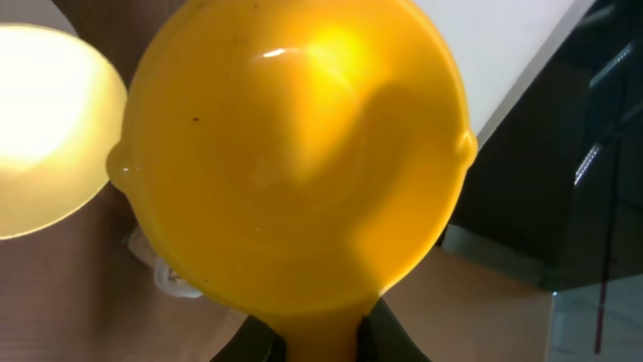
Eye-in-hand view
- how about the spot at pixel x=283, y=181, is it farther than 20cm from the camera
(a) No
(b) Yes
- a
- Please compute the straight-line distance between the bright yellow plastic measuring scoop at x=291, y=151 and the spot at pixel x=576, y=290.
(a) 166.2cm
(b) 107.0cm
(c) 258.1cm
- c
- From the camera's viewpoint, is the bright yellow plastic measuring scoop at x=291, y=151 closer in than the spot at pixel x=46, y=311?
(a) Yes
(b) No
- a
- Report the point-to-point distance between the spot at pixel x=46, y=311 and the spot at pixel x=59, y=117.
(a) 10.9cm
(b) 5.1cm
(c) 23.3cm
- c
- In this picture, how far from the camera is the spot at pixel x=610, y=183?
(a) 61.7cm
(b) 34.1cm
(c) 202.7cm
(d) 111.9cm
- c
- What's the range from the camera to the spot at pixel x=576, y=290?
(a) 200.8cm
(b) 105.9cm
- a
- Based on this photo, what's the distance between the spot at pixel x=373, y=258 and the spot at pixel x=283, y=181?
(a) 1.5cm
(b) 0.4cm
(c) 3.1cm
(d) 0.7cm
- c
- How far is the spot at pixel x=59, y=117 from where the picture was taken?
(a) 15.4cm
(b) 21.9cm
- b
